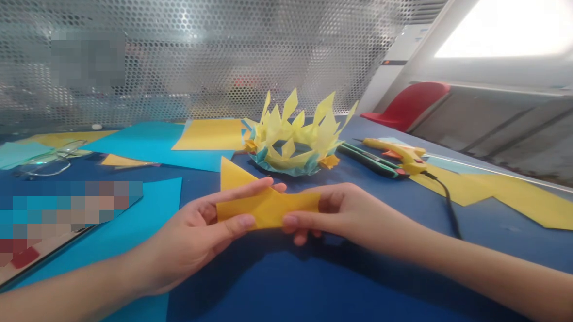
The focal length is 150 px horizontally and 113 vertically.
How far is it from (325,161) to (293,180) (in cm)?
6.8

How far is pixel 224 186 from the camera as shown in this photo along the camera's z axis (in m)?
0.152

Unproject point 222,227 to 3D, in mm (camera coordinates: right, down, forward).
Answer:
(-53, 74, 120)

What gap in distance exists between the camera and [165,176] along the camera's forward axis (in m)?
0.214

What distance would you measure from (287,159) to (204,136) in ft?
0.731

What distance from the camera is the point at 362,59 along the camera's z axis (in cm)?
50.5

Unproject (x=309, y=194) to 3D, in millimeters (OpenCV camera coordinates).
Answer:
(21, 46, 171)

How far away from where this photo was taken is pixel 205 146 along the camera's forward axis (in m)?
0.295

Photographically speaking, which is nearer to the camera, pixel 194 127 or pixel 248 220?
pixel 248 220

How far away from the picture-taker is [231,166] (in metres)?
0.160

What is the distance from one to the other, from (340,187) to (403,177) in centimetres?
19.3

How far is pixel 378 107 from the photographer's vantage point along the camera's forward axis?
2.719 m

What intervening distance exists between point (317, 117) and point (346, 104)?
14.32 inches

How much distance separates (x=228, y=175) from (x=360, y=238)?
5.28 inches

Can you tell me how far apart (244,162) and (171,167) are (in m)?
0.137

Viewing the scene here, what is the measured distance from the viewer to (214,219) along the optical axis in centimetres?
13.5

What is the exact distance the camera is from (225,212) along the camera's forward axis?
0.449 ft

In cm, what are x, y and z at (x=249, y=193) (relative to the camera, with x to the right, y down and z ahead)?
(-3.6, 4.0, 14.1)

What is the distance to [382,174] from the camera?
31.8cm
